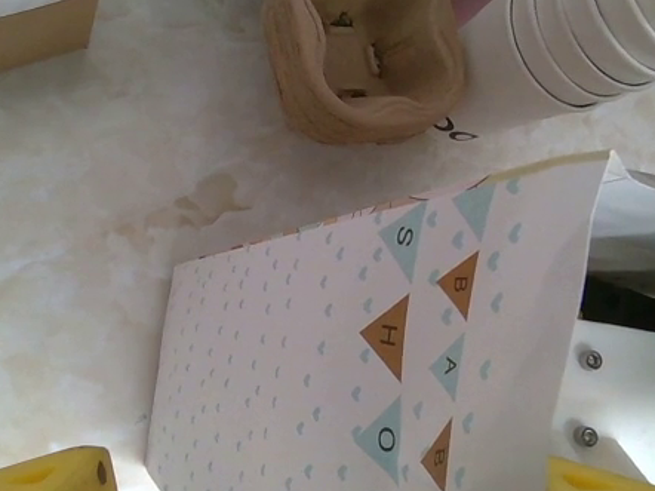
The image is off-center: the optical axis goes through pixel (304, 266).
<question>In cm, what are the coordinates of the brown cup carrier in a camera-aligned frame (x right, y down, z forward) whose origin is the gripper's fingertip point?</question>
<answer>[3.8, -15.7, 26.0]</answer>
